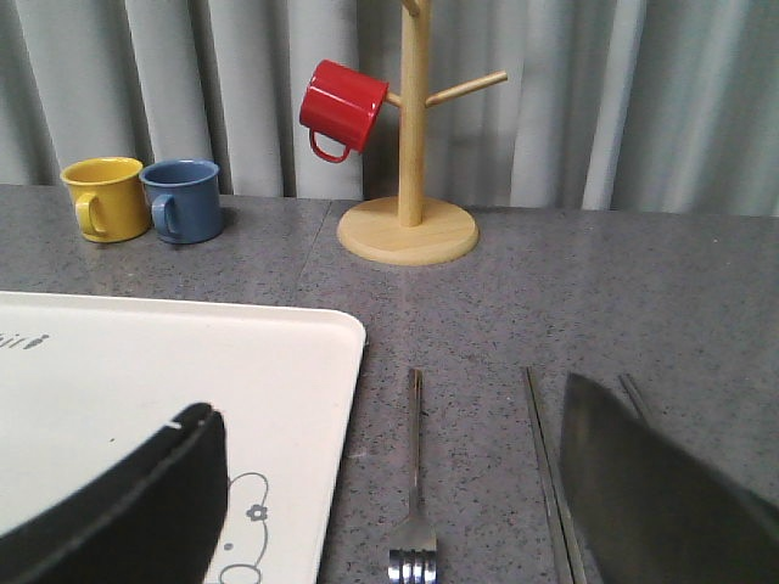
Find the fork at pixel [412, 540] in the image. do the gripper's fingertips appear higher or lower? higher
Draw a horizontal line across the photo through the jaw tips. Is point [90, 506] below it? yes
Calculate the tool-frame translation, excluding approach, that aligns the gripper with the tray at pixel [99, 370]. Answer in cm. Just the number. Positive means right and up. [-20.9, -14.2]
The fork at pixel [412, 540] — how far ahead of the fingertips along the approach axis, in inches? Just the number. 5.9
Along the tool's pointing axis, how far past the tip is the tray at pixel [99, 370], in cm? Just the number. 28.0
